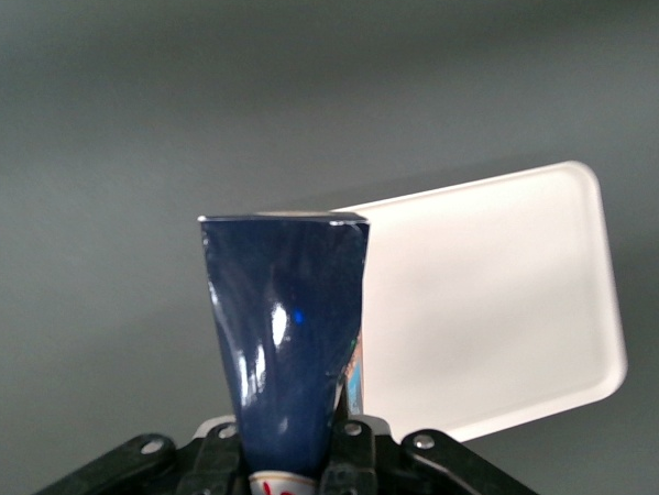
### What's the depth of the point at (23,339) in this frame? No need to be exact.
It's about 15in away.

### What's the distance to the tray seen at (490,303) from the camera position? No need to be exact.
Estimated at 17in.

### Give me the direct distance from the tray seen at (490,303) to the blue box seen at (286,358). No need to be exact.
About 15in, straight-line.

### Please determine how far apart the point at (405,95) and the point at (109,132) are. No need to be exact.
Estimated: 11in.

